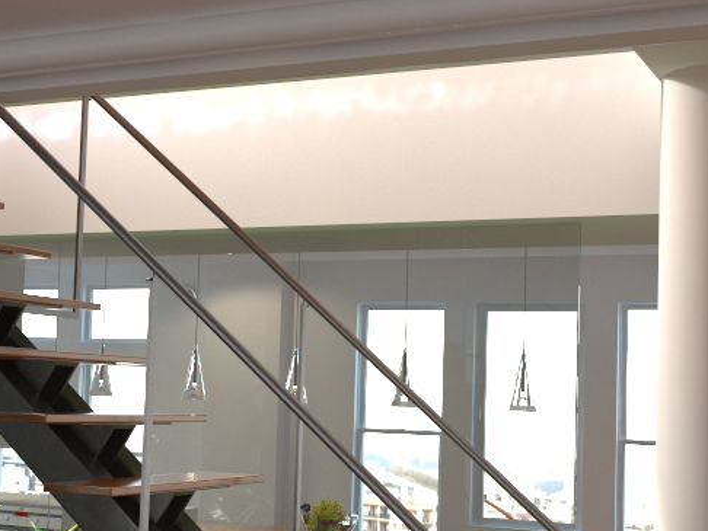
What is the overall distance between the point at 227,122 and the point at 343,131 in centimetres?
53

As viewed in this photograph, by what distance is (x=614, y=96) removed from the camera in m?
4.74

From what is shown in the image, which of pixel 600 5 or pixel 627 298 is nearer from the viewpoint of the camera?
pixel 600 5

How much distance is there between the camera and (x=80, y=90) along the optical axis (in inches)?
117

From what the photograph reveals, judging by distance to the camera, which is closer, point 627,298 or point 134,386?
point 134,386

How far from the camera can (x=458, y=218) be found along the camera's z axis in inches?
194

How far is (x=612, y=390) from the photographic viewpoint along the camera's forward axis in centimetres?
938

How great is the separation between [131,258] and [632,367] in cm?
487

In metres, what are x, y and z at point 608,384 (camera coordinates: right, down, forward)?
(1.83, 0.86, 9.39)

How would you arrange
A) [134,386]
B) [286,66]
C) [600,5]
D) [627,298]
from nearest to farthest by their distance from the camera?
[600,5] < [286,66] < [134,386] < [627,298]

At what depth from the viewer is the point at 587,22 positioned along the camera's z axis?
2.45m

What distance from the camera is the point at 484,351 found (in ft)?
16.4

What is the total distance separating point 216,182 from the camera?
5388 mm

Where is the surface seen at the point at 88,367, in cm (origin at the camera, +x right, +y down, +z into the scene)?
(-119, 46, 573)

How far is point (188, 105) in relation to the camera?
18.0ft

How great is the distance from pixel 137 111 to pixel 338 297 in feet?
4.03

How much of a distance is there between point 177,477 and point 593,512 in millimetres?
6412

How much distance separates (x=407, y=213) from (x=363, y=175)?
246 millimetres

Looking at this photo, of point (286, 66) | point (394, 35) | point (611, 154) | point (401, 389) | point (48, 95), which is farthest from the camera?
point (611, 154)

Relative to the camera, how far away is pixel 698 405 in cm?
370

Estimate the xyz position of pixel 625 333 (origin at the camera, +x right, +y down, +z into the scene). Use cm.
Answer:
(197, 50, 949)

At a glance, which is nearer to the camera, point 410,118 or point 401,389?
point 401,389

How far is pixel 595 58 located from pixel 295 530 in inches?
85.1
